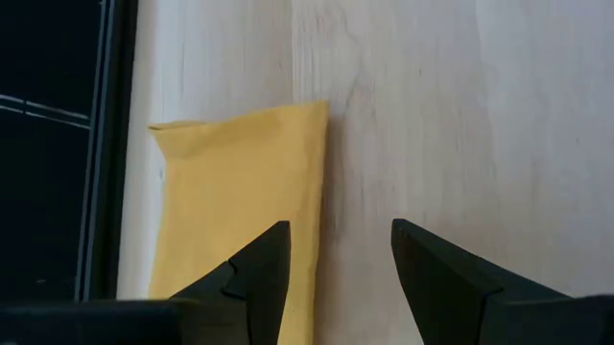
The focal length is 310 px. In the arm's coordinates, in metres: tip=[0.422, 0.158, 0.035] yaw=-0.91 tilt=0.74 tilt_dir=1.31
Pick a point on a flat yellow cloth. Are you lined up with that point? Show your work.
Flat yellow cloth: at (235, 217)
Going straight down, the gripper lands at: (365, 232)
Error right in the picture ~ -0.066 m
Error up in the picture ~ 0.010 m
Picture right, in the arm's axes = (cos(yaw), sin(yaw)) = (cos(-0.91), sin(-0.91)) = (0.614, -0.790)
Picture up, in the arm's axes = (-sin(yaw), cos(yaw)) = (0.790, 0.614)
Move = error right * picture right + error up * picture up = -0.066 * (0.614, -0.790) + 0.010 * (0.790, 0.614) = (-0.033, 0.058) m
New position = tip + move = (0.422, 0.158) + (-0.033, 0.058) = (0.389, 0.216) m
Distance to move = sqrt((-0.033)**2 + 0.058**2) = 0.067 m
Lined up (within 0.02 m)? 0.067 >= 0.02, so no
